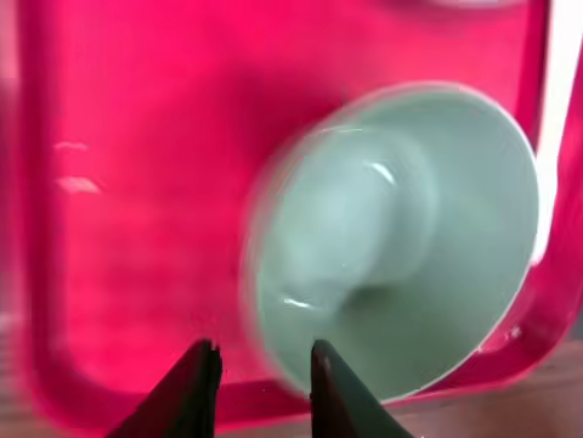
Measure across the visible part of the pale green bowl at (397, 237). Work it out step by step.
True size ≈ 11.8 cm
Opposite edges: (248, 243), (535, 243)
Size in the image = 535 - 248 = 287 px
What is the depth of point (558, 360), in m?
0.273
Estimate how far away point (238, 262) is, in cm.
16.9
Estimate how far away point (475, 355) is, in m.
0.236
